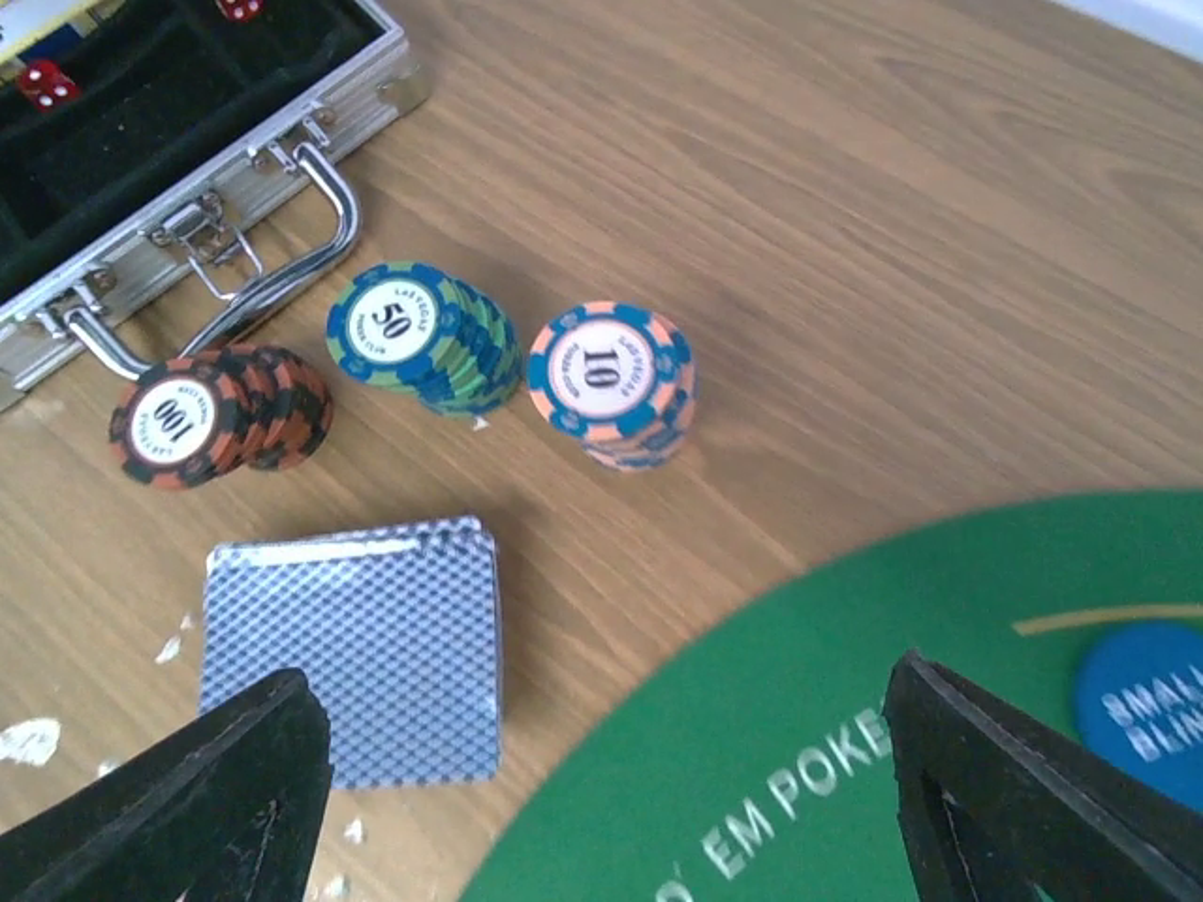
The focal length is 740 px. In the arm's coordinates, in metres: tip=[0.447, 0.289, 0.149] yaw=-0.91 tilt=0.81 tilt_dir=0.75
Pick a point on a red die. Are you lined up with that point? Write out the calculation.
Red die: pixel (44, 83)
Going straight down, the gripper lands at: (647, 712)
Error right in the image ≈ -0.232 m
Error up in the image ≈ 0.235 m
Image right, in the arm's axes = (cos(yaw), sin(yaw)) = (cos(-0.91), sin(-0.91)) = (0.614, -0.790)
Image up, in the arm's axes = (-sin(yaw), cos(yaw)) = (0.790, 0.614)
Move = error right * image right + error up * image up = -0.232 * (0.614, -0.790) + 0.235 * (0.790, 0.614) = (0.043, 0.328) m
Goal = tip + move = (0.447, 0.289) + (0.043, 0.328) = (0.490, 0.617) m
Length of the move = sqrt(0.043^2 + 0.328^2) = 0.331 m
Lined up (within 0.02 m)? 0.331 >= 0.02, so no
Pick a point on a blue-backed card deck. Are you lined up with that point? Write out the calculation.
Blue-backed card deck: pixel (386, 611)
Going straight down, the gripper lands at: (647, 712)
Error right in the image ≈ -0.072 m
Error up in the image ≈ 0.027 m
Image right, in the arm's axes = (cos(yaw), sin(yaw)) = (cos(-0.91), sin(-0.91)) = (0.614, -0.790)
Image up, in the arm's axes = (-sin(yaw), cos(yaw)) = (0.790, 0.614)
Move = error right * image right + error up * image up = -0.072 * (0.614, -0.790) + 0.027 * (0.790, 0.614) = (-0.023, 0.073) m
Goal = tip + move = (0.447, 0.289) + (-0.023, 0.073) = (0.424, 0.362) m
Length of the move = sqrt((-0.023)^2 + 0.073^2) = 0.077 m
Lined up (within 0.02 m)? 0.077 >= 0.02, so no
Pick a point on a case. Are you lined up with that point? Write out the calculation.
Case: pixel (136, 186)
Going straight down, the gripper lands at: (647, 712)
Error right in the image ≈ -0.166 m
Error up in the image ≈ 0.167 m
Image right, in the arm's axes = (cos(yaw), sin(yaw)) = (cos(-0.91), sin(-0.91)) = (0.614, -0.790)
Image up, in the arm's axes = (-sin(yaw), cos(yaw)) = (0.790, 0.614)
Move = error right * image right + error up * image up = -0.166 * (0.614, -0.790) + 0.167 * (0.790, 0.614) = (0.030, 0.234) m
Goal = tip + move = (0.447, 0.289) + (0.030, 0.234) = (0.477, 0.523) m
Length of the move = sqrt(0.030^2 + 0.234^2) = 0.236 m
Lined up (within 0.02 m)? 0.236 >= 0.02, so no
